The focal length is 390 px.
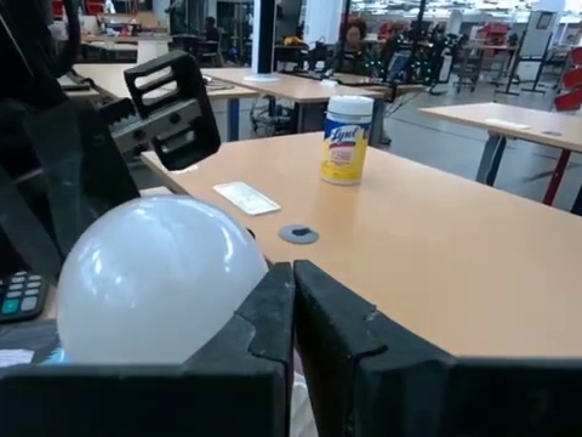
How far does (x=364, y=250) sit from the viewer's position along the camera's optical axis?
71.1 cm

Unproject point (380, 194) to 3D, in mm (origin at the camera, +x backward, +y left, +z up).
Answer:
(-961, -209, 57)

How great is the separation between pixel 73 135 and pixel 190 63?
0.230ft

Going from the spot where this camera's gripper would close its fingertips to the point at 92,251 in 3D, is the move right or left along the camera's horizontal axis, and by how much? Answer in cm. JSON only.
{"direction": "left", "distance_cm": 5.5}

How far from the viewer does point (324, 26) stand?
3776 mm

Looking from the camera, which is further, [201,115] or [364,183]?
[364,183]

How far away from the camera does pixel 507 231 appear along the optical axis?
82.6 cm

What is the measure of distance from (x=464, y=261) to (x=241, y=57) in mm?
4726

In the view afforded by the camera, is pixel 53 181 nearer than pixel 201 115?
Yes

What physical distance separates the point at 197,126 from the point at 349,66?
350.0 centimetres

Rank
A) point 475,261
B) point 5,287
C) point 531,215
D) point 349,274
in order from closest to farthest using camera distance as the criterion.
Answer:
point 5,287 → point 349,274 → point 475,261 → point 531,215

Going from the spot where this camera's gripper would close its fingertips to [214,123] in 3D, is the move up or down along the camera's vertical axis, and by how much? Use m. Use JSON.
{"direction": "up", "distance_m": 0.071}

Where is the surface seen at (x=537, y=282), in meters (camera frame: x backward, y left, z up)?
(-0.665, -0.391, -0.101)

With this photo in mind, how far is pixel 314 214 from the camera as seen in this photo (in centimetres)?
83.3

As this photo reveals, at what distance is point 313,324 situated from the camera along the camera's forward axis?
8.1cm

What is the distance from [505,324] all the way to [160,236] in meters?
0.573

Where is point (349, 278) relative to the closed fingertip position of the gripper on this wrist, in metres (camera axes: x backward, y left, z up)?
(-0.518, -0.090, -0.076)

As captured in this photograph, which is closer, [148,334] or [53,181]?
[148,334]

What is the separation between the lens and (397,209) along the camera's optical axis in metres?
0.886

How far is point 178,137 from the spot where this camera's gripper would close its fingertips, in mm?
135

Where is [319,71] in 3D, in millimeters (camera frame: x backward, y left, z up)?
(-3430, -239, 1278)

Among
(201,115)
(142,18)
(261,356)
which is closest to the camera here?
(261,356)

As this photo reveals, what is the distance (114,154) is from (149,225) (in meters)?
0.080

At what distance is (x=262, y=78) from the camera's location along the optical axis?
115.50 inches

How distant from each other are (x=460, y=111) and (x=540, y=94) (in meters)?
3.556

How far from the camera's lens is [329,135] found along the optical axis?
3.187 ft

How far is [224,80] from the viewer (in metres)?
2.519
